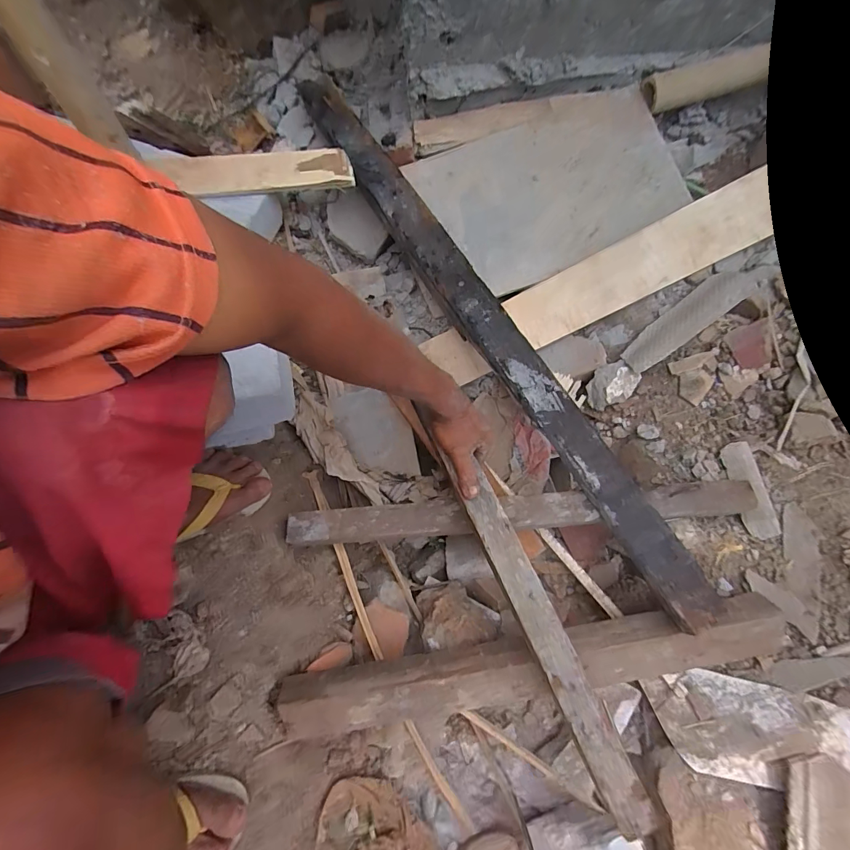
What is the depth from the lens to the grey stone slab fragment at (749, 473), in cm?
55.3
